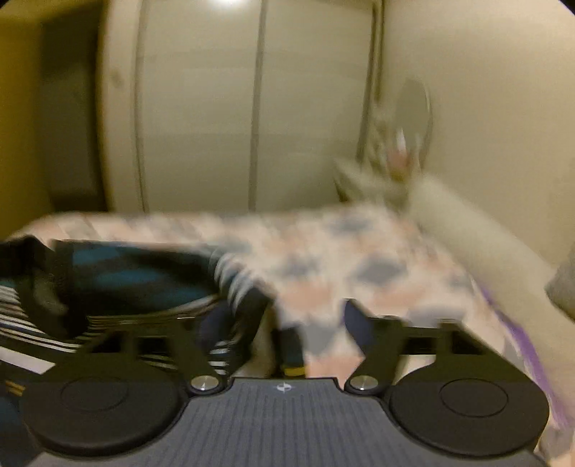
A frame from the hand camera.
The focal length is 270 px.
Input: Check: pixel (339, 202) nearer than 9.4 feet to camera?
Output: Yes.
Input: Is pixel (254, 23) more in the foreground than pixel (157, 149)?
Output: Yes.
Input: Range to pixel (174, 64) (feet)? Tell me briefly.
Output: 4.8 feet or so.
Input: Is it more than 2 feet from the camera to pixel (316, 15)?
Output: Yes.
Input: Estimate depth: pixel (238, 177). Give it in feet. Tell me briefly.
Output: About 6.3 feet from the camera.
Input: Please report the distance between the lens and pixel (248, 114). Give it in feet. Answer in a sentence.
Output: Pixel (248, 114) sits about 5.7 feet away.
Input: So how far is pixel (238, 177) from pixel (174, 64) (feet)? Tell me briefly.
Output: Straight line: 3.3 feet.
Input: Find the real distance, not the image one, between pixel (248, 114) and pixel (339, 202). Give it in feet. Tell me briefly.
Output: Somewhere around 3.1 feet.
